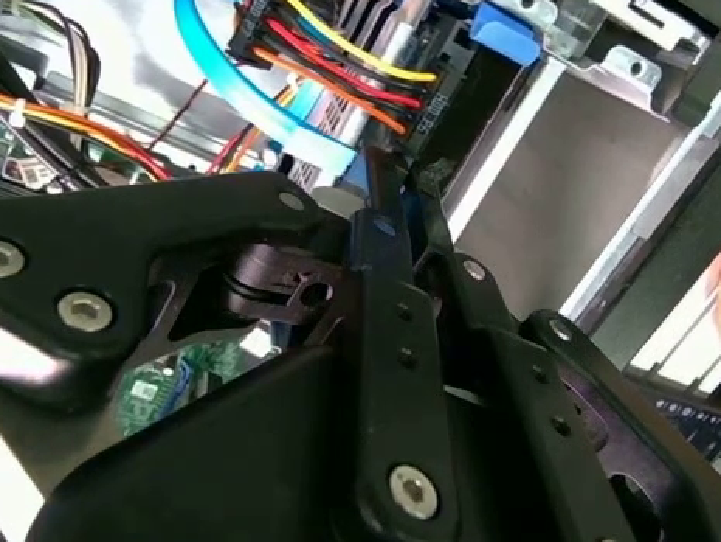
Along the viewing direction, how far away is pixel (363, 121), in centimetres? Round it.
17

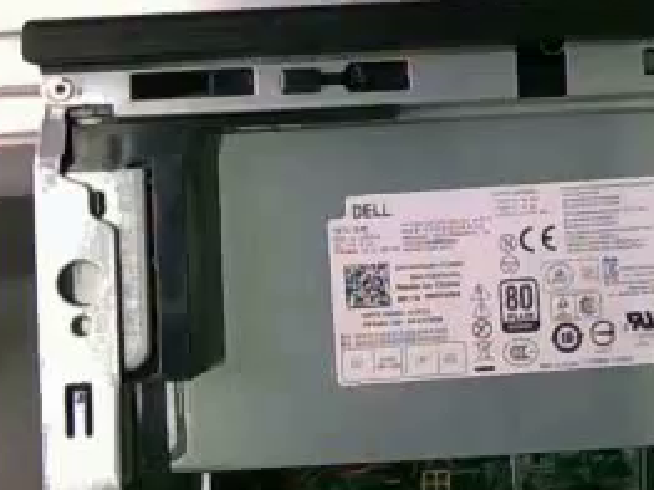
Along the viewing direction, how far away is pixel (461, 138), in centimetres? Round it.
22

